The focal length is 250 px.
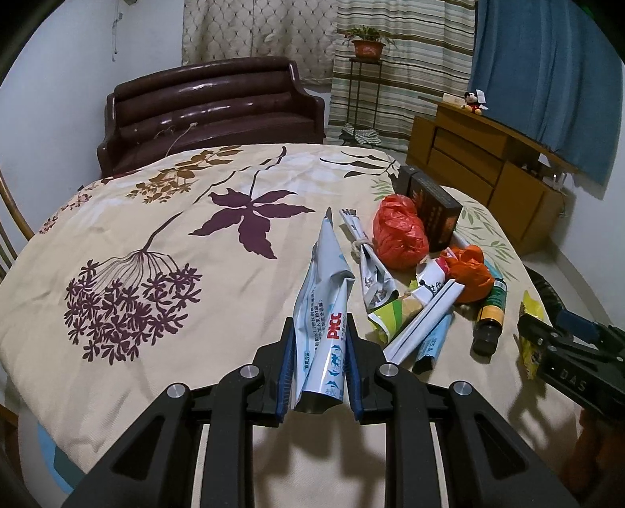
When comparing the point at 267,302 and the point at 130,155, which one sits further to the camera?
the point at 130,155

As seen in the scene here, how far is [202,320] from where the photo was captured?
15.3 cm

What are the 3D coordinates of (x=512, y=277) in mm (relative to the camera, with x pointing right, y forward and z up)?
(205, 189, -22)

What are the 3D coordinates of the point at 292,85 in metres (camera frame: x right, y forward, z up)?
(-0.204, 1.982, 1.663)

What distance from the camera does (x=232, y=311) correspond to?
0.161 m

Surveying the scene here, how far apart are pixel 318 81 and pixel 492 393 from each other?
9.128 ft

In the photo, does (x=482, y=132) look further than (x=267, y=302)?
Yes

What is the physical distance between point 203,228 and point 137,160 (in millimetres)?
1650

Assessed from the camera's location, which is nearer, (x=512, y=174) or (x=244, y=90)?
(x=512, y=174)

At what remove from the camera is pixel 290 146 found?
489 millimetres

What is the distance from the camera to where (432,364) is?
0.121 m

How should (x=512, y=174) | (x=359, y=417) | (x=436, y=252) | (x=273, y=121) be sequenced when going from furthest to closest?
1. (x=273, y=121)
2. (x=512, y=174)
3. (x=436, y=252)
4. (x=359, y=417)

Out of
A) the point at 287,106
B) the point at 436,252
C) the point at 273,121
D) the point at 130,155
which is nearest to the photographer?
the point at 436,252

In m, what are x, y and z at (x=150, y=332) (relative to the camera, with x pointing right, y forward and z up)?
(-0.115, 0.139, -0.054)

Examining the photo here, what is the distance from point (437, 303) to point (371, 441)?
9.7cm

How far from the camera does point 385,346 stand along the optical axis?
0.143 metres

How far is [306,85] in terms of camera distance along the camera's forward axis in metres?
2.144

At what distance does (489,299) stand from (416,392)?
0.458 feet

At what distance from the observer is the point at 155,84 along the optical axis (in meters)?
1.395

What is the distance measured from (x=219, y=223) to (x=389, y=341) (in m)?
0.194

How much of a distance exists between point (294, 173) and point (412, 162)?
198.3 centimetres

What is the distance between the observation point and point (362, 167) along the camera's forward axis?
0.395m

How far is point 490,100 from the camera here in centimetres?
129.5
